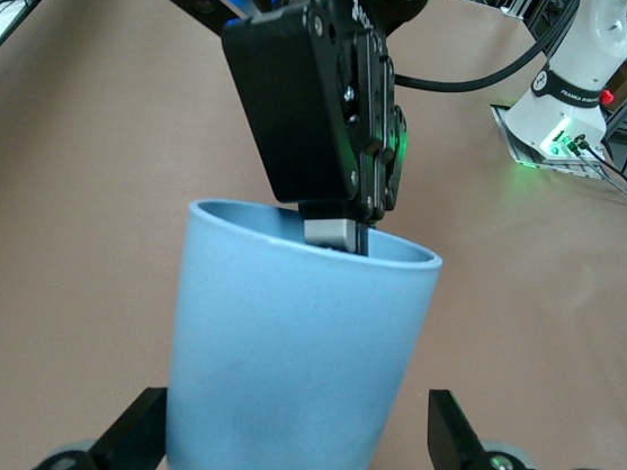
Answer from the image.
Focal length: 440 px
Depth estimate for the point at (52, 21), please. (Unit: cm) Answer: 78.0 cm
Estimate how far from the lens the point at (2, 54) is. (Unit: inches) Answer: 27.4 in
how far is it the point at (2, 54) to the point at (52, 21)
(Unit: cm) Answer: 12.9 cm
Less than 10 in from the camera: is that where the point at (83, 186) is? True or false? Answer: False
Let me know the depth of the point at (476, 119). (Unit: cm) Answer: 89.1 cm
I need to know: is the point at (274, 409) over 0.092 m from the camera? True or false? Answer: True
